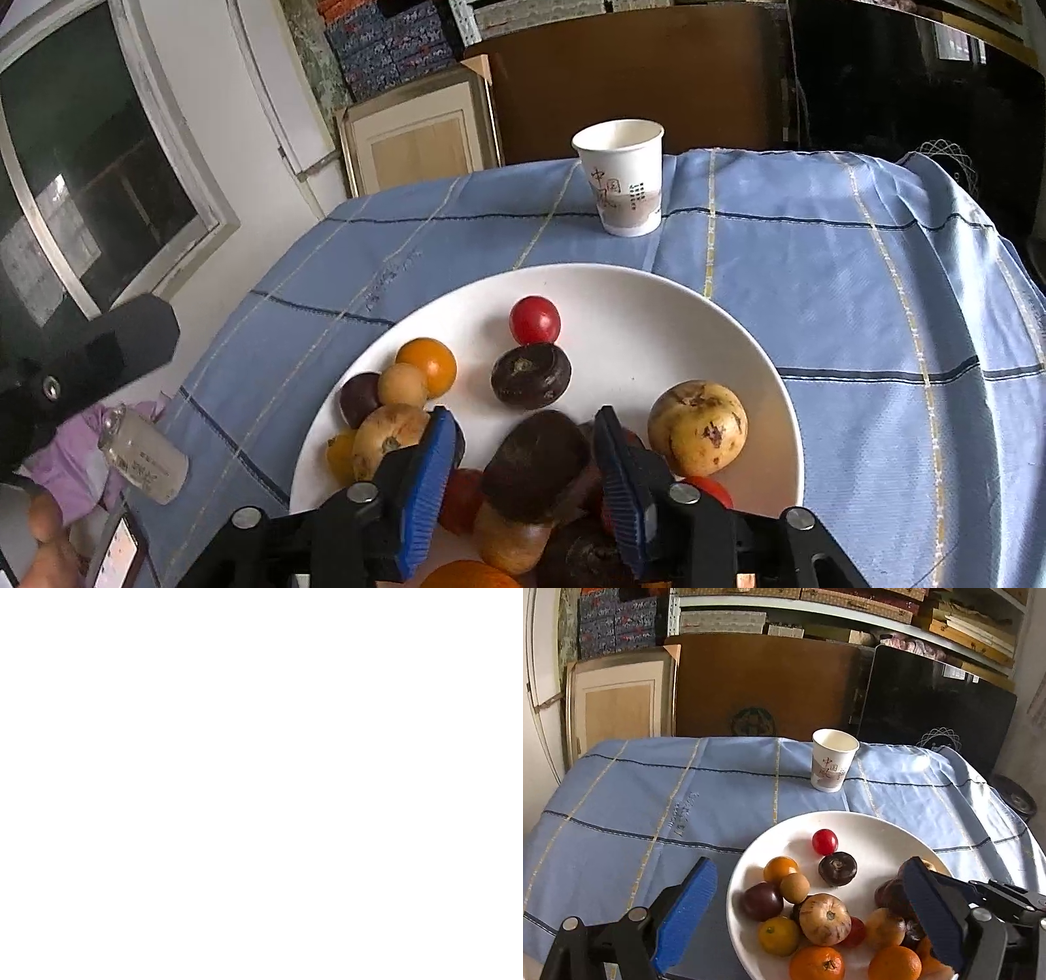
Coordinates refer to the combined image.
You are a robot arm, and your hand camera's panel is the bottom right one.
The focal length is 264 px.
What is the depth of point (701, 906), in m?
0.094
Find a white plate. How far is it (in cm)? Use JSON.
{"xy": [877, 839], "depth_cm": 33.2}
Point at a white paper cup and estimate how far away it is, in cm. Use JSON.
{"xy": [834, 761], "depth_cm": 38.5}
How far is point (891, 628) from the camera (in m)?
1.033
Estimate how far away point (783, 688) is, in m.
1.125
